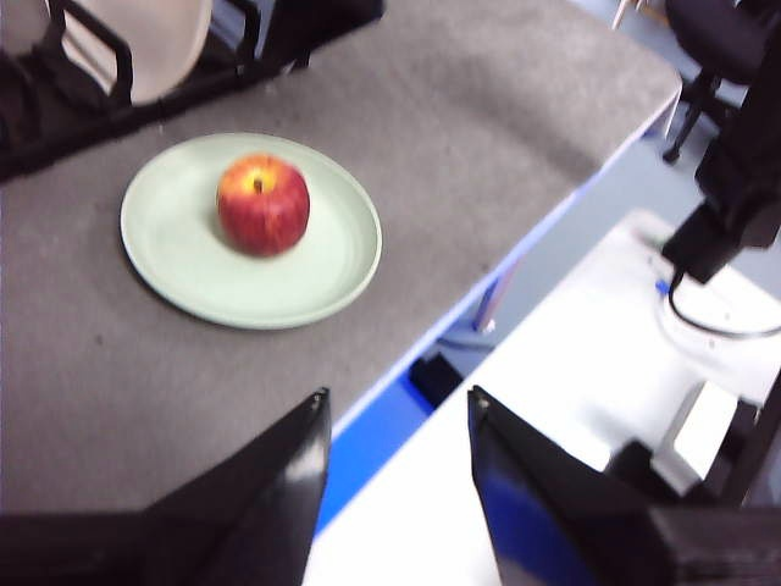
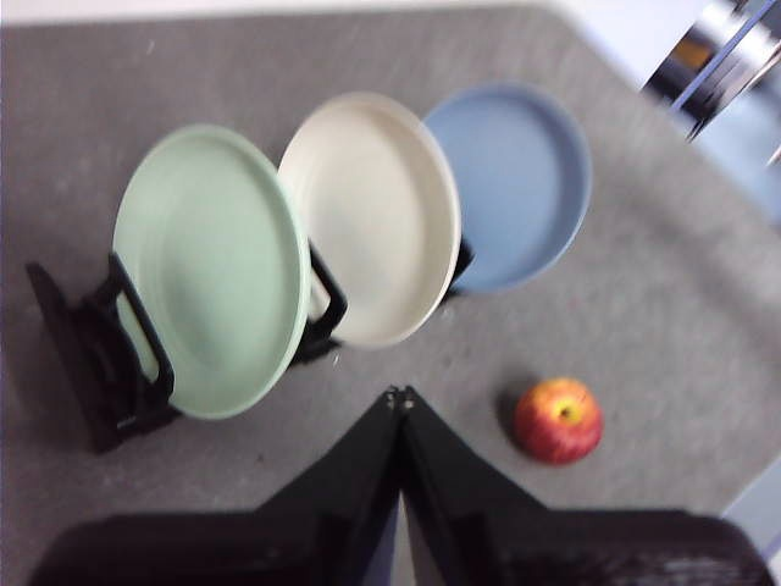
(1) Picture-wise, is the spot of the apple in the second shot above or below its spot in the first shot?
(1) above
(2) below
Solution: (2)
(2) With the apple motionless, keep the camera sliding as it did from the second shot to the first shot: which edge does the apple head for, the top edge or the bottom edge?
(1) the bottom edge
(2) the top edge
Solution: (2)
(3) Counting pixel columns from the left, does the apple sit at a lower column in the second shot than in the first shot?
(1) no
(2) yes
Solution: (1)
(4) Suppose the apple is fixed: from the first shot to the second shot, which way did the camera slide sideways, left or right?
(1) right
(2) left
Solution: (2)
